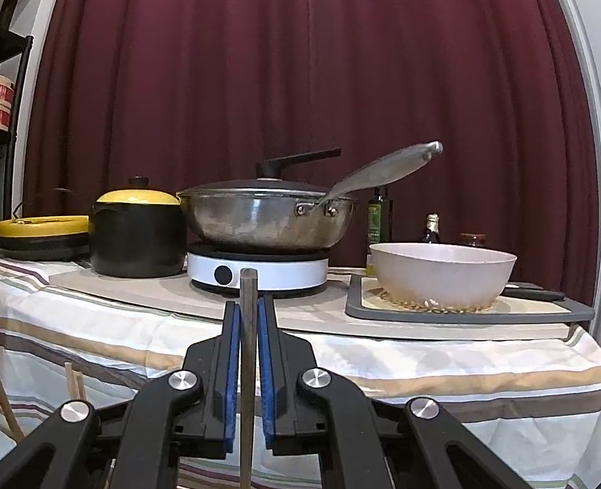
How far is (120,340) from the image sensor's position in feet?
1.398

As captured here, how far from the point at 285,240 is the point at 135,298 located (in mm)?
257

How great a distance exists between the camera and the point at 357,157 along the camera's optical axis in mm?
862

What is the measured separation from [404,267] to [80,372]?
1.622 feet

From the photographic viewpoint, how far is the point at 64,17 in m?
0.846

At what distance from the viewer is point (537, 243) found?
715 mm

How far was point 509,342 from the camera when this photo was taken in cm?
38.3

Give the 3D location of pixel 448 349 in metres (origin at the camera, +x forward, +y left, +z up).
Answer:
(0.394, -0.188, -0.131)

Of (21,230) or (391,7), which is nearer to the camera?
(21,230)

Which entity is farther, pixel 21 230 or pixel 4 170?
pixel 4 170

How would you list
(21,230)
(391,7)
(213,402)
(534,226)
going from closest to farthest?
(213,402)
(21,230)
(534,226)
(391,7)

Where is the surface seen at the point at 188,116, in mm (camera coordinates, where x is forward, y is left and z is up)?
(946, 325, 382)

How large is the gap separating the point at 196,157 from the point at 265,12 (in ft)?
1.631

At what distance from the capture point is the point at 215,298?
0.528 metres

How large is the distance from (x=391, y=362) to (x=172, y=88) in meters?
0.958

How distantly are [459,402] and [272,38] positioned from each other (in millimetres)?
983

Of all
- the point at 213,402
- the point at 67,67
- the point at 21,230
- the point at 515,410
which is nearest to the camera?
the point at 213,402

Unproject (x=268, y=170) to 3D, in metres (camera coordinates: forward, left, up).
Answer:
(0.609, 0.056, 0.131)

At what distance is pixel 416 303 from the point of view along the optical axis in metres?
0.455

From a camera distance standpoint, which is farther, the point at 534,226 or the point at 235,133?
the point at 235,133

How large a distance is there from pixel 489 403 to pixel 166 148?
1008 mm

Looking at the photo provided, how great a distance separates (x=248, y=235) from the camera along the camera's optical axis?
1.654 ft

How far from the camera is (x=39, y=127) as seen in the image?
35.25 inches
